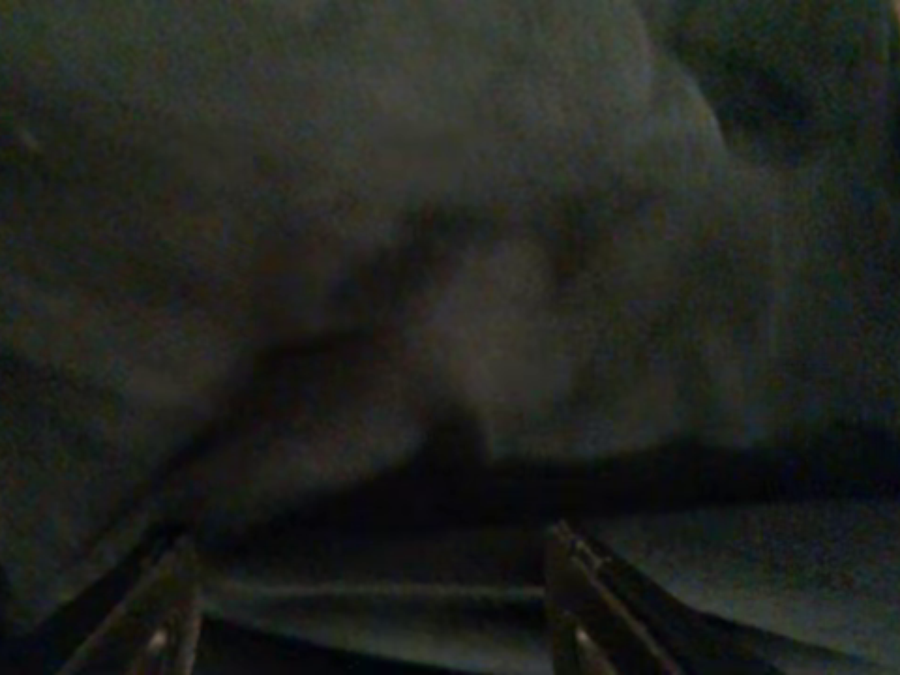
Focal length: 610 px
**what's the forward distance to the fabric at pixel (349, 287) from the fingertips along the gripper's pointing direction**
0.7 in

